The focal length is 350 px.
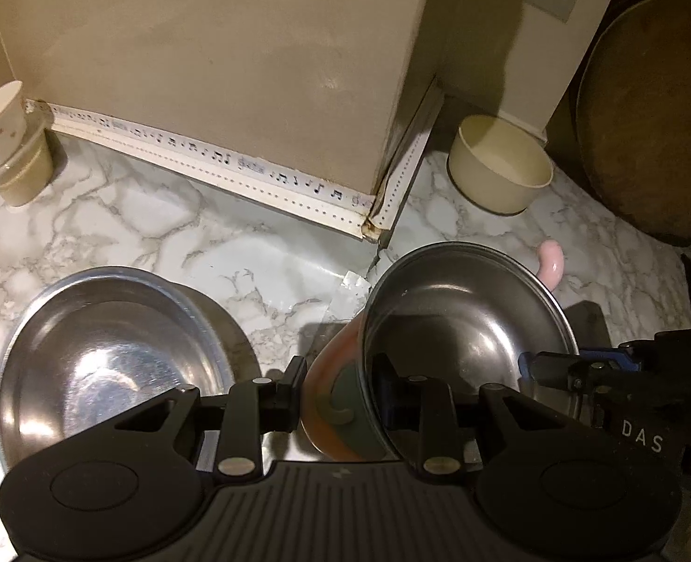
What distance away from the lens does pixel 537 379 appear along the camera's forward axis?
16.0cm

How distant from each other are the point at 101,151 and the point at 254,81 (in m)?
0.22

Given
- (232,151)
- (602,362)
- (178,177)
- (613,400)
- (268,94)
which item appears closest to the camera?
(613,400)

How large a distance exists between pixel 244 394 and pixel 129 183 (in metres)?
0.32

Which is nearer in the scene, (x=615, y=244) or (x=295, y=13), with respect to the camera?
(x=295, y=13)

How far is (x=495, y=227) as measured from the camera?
13.49 inches

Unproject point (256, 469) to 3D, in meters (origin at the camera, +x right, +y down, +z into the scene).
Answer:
(-0.017, 0.037, 0.059)

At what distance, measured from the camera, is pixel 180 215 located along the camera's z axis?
0.976 feet

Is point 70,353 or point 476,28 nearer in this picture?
point 70,353

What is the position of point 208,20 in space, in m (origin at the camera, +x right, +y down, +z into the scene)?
(-0.079, -0.152, 0.151)

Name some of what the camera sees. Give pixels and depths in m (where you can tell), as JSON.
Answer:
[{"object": "orange-pink bowl", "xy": [329, 397]}, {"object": "cream bowl", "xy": [503, 174]}, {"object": "large round wooden board", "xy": [647, 131]}, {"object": "steel bowl", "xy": [470, 333], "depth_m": 0.185}, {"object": "beige box-like wall", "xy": [226, 71], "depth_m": 0.181}, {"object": "pink handle", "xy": [551, 262], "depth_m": 0.187}]

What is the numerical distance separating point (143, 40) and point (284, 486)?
0.27m

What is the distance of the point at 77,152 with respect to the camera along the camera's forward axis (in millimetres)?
296

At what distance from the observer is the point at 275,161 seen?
0.779ft

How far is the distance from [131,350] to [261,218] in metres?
0.15

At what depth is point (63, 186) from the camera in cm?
30.1

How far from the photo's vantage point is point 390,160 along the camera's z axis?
23.4 centimetres

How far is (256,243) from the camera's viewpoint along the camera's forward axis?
0.957ft
